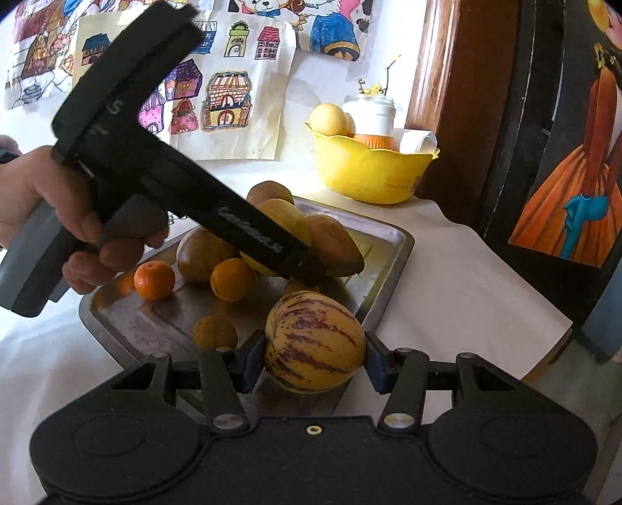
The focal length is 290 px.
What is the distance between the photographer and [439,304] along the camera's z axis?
250 millimetres

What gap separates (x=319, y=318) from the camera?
0.383 ft

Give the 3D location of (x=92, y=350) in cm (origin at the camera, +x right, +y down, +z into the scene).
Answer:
(-15.1, 5.6, 15.0)

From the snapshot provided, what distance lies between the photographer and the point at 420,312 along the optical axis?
23.7 centimetres

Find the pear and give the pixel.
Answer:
(286, 220)

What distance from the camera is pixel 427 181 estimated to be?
0.494 m

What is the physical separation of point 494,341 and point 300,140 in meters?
0.449

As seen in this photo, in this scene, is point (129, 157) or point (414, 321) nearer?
point (129, 157)

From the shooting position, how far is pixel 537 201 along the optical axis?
56.4 cm

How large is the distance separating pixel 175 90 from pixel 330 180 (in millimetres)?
284

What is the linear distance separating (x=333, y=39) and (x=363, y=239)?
37.9 cm

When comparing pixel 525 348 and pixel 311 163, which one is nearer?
pixel 525 348

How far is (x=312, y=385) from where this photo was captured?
111 millimetres

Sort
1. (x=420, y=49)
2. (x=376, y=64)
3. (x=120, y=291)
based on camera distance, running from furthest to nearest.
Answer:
1. (x=376, y=64)
2. (x=420, y=49)
3. (x=120, y=291)

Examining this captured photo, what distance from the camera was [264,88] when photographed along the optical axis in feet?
1.341

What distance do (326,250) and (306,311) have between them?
4.57 inches

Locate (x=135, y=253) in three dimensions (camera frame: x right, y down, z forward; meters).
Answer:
(-0.099, -0.008, 0.139)

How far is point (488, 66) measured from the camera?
388mm
